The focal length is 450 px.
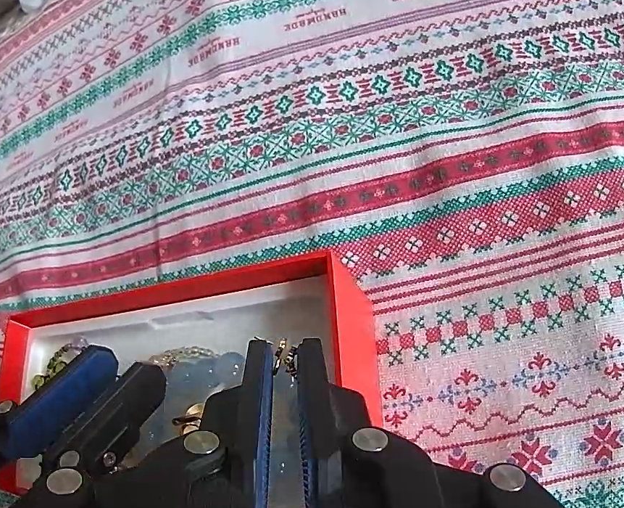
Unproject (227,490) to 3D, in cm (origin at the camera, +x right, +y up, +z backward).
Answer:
(-1.4, -4.2, -7.0)

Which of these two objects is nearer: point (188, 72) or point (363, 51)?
point (363, 51)

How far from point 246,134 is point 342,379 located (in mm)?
154

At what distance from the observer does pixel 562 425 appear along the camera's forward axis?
139 mm

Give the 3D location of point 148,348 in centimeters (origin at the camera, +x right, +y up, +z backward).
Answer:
(-7.0, -4.1, -18.1)

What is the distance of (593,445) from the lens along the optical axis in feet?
0.427

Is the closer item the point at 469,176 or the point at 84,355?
the point at 84,355

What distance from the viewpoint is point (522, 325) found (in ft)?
0.532

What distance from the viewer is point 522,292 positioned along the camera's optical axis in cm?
16.6

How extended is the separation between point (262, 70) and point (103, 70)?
0.160m

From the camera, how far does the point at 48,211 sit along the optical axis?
272mm

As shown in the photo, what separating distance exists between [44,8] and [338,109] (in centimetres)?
38.0

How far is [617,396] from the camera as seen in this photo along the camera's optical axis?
13.3cm

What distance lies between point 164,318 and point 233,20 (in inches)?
8.21

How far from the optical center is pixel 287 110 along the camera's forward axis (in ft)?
0.767

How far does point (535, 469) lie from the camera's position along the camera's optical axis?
0.135 meters

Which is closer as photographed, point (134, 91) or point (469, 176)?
point (469, 176)
